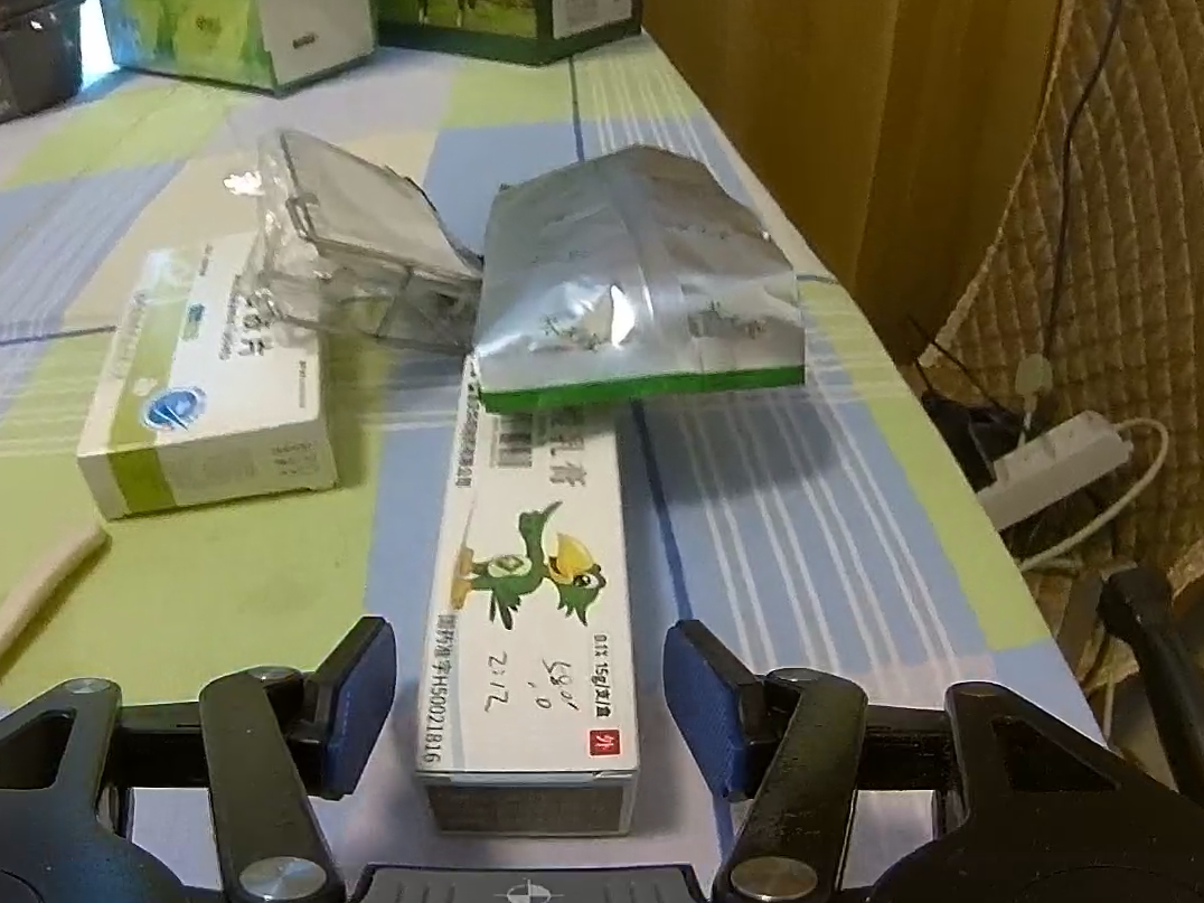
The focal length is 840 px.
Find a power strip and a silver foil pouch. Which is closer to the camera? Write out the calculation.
Power strip: at (1056, 458), depth ≈ 54.0 cm
Silver foil pouch: at (631, 290), depth ≈ 20.2 cm
Depths: 20.2 < 54.0
Answer: silver foil pouch
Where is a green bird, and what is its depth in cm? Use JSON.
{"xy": [576, 590], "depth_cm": 16.3}
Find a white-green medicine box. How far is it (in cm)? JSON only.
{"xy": [212, 391], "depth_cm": 22.4}
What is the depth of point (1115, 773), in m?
0.062
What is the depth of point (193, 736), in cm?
8.5
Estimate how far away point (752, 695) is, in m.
0.097
